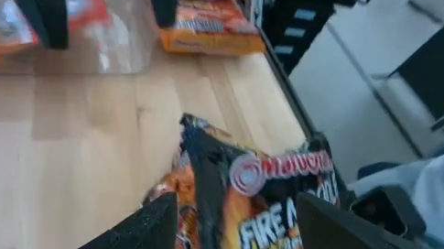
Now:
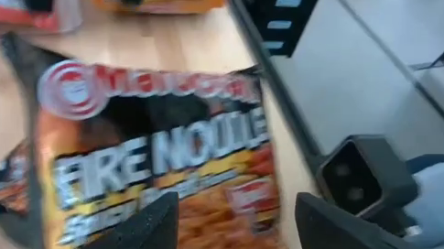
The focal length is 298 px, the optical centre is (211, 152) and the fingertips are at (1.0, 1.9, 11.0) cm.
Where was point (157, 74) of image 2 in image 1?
[290, 160]
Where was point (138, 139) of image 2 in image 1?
[278, 204]
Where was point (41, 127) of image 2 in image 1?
[230, 202]
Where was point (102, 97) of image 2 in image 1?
[264, 179]
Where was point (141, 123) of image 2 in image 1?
[281, 193]
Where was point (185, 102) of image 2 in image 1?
[304, 177]
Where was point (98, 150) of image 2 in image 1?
[258, 214]
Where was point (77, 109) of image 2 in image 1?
[250, 188]
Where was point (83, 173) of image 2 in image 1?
[255, 231]
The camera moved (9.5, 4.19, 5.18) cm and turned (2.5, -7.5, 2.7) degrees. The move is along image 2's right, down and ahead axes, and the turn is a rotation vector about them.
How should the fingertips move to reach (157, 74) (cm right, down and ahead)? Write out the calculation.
In image 1: (290, 160)
Lens distortion: small
Corrected for the turn = (290, 160) rotated by (-2.5, 7.5, -2.7) degrees = (334, 169)
Shift in x = 334 - 157 = 177 px
Pixels from centre = 334 - 211 = 123 px
Depth = (focal length · move right - pixels from centre · move ahead) / shift = (298 · 9.5 - 123 · 5.18) / 177 = (2831 - 637.14) / 177 = 2193.86 / 177 = 12.4 cm
Right of the camera = (x - centre x) · depth / focal length = (157 - 211) · 12.4 / 298 = -2.2 cm
Down from the camera = (y - centre y) · depth / focal length = (74 - 152) · 12.4 / 298 = -3.2 cm
From the fingertips = (right, down, depth) - fingertips = (-2.2, -3.2, 12.4) - (1.0, 1.9, 11.0) = (-3.2, -5.1, 1.4) cm
Between the fingers? no
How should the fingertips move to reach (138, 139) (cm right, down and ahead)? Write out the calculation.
In image 1: (278, 204)
Lens distortion: small
Corrected for the turn = (278, 204) rotated by (-2.5, 7.5, -2.7) degrees = (324, 216)
Shift in x = 324 - 138 = 186 px
Pixels from centre = 324 - 211 = 113 px
Depth = (focal length · move right - pixels from centre · move ahead) / shift = (298 · 9.5 - 113 · 5.18) / 186 = (2831 - 585.34) / 186 = 2245.66 / 186 = 12.1 cm
Right of the camera = (x - centre x) · depth / focal length = (138 - 211) · 12.1 / 298 = -3.0 cm
Down from the camera = (y - centre y) · depth / focal length = (139 - 152) · 12.1 / 298 = -0.5 cm
From the fingertips = (right, down, depth) - fingertips = (-3.0, -0.5, 12.1) - (1.0, 1.9, 11.0) = (-4.0, -2.4, 1.1) cm
Between the fingers? no
